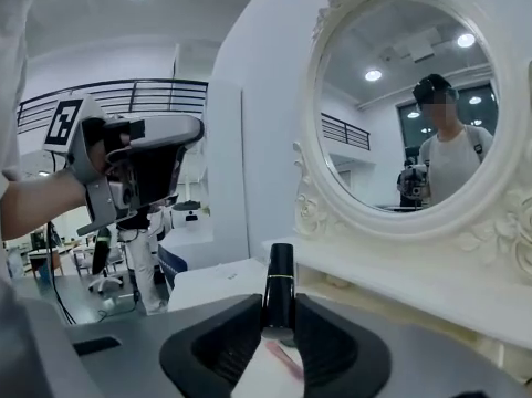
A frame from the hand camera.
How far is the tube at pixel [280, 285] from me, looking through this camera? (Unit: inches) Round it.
4 inches
